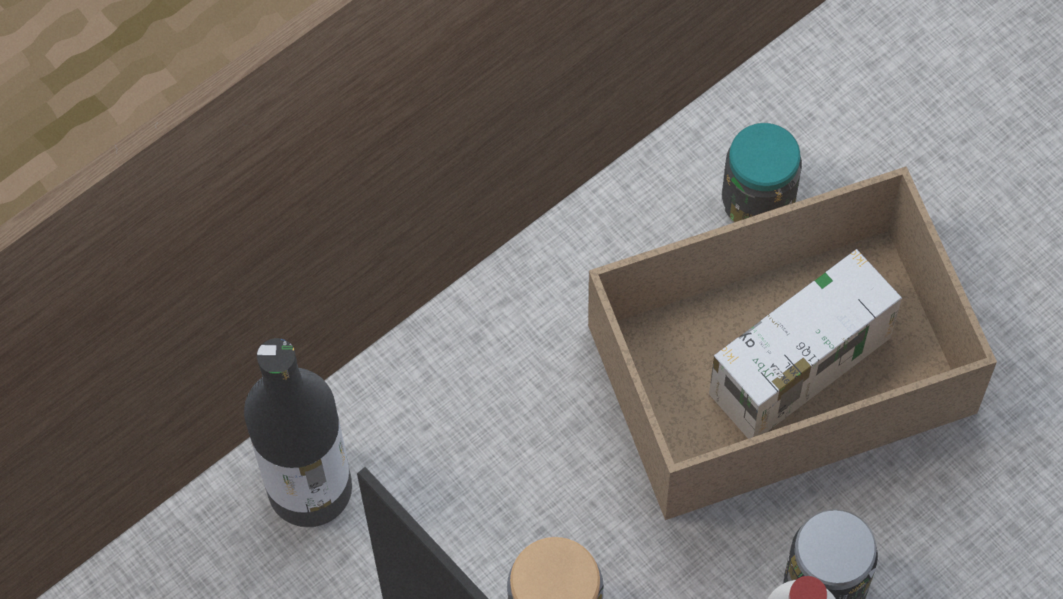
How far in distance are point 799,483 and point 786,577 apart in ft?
0.389

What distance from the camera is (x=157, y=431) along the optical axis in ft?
9.142

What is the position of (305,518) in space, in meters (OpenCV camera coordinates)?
(-0.198, 0.192, 2.337)

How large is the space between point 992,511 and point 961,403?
10.0 centimetres

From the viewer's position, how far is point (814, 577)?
2126 millimetres

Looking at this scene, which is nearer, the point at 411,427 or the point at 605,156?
the point at 411,427

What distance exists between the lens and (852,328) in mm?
2329

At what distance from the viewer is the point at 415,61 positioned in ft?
8.369

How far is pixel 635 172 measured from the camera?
2499 mm

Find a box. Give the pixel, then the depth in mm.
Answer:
[804, 345], 2324 mm

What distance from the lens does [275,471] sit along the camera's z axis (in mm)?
2241

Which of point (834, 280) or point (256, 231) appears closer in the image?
point (834, 280)

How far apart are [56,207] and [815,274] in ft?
2.266

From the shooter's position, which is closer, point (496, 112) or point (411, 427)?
point (411, 427)

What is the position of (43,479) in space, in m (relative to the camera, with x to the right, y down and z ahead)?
(-0.491, 0.181, 2.681)

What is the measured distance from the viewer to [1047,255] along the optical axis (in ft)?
8.068

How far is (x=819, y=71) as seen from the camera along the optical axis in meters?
2.540

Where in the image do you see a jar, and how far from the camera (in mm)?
[761, 171], 2390 mm

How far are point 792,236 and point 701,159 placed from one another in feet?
0.488
